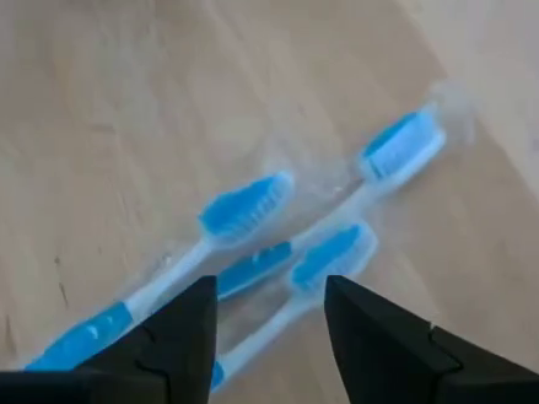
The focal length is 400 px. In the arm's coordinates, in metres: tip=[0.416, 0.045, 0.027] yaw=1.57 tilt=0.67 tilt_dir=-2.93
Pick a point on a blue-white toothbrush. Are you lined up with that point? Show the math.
Blue-white toothbrush: at (404, 147)
Spot straight below the gripper: (276, 299)
Offset right in the picture ≈ 0.045 m
Offset up in the picture ≈ 0.049 m
Picture right, in the arm's axes = (cos(yaw), sin(yaw)) = (cos(1.57), sin(1.57)) = (0.001, 1.000)
Picture up, in the arm's axes = (-sin(yaw), cos(yaw)) = (-1.000, 0.001)
Move = offset right * picture right + offset up * picture up = 0.045 * (0.001, 1.000) + 0.049 * (-1.000, 0.001) = (-0.049, 0.045) m
Target = tip + move = (0.416, 0.045) + (-0.049, 0.045) = (0.367, 0.090) m
Distance to move = sqrt((-0.049)^2 + 0.045^2) = 0.067 m
Lined up (within 0.02 m)? 0.067 >= 0.02, so no
